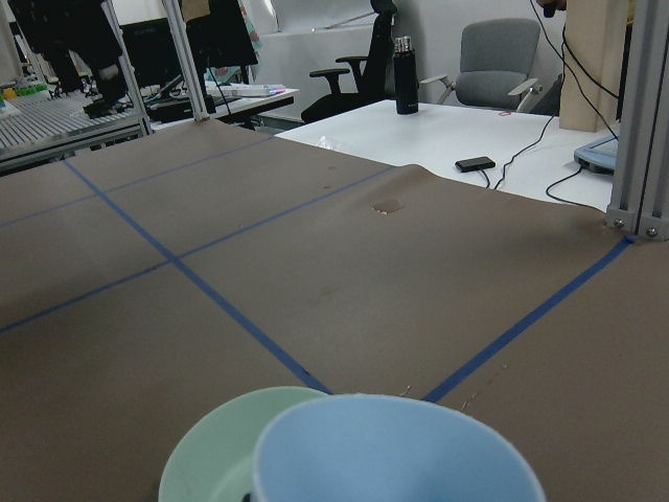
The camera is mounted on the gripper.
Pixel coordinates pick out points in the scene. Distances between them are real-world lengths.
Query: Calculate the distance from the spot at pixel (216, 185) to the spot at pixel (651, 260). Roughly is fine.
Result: 67 centimeters.
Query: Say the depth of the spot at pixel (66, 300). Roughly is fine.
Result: 58 centimeters.
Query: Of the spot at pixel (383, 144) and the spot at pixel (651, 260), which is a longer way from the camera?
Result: The spot at pixel (383, 144).
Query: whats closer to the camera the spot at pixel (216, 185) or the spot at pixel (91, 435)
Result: The spot at pixel (91, 435).
